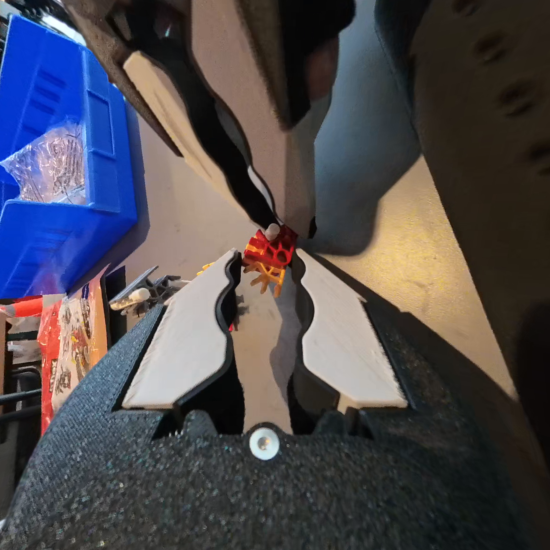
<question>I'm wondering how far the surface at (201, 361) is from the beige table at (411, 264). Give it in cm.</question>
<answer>9.9 cm</answer>
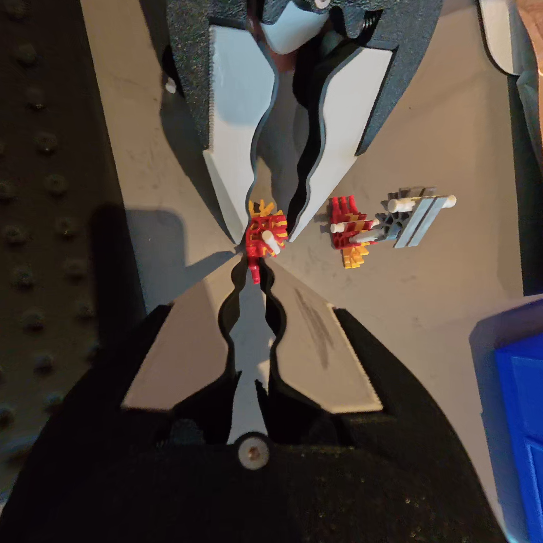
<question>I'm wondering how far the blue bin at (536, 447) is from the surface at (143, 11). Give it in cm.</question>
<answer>38.6 cm</answer>
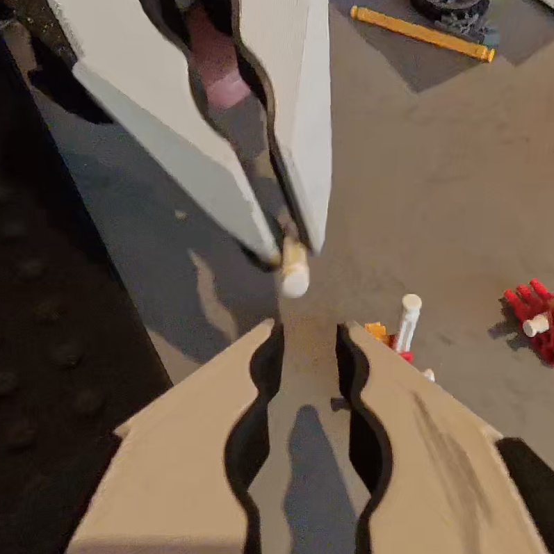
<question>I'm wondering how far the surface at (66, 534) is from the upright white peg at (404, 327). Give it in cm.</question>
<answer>12.9 cm</answer>
